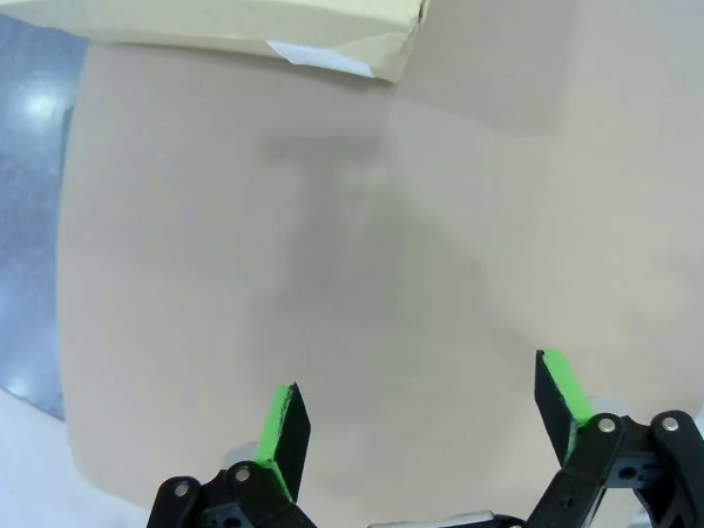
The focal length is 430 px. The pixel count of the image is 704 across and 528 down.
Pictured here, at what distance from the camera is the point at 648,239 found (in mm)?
270

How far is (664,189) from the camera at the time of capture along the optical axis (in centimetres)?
26.0

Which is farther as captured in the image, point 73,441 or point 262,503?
point 73,441

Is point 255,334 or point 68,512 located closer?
point 255,334

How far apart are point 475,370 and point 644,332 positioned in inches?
5.93

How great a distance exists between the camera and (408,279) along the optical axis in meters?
0.28

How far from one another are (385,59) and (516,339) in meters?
0.21

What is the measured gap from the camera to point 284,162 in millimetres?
265

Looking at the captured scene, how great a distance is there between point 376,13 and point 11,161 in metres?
1.64

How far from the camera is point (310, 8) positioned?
137 millimetres

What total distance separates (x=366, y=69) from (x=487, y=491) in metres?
0.34

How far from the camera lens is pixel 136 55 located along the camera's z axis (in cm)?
24.8

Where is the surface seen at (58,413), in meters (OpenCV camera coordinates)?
(-1.243, 0.629, 1.418)

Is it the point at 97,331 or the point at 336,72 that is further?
the point at 97,331

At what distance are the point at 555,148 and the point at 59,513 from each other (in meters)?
2.52

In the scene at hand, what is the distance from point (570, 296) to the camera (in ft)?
0.92

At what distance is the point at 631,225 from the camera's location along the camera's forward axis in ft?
0.88

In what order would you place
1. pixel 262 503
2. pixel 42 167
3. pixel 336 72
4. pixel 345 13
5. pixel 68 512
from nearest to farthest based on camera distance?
pixel 262 503 → pixel 345 13 → pixel 336 72 → pixel 42 167 → pixel 68 512

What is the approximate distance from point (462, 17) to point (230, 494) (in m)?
0.28

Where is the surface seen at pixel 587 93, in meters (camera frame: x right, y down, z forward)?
(0.163, -0.118, 0.247)

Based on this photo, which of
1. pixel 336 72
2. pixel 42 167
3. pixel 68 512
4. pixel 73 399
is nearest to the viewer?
pixel 336 72

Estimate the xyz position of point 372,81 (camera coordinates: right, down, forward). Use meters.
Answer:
(0.013, -0.115, 0.251)

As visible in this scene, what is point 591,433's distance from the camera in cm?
8.1
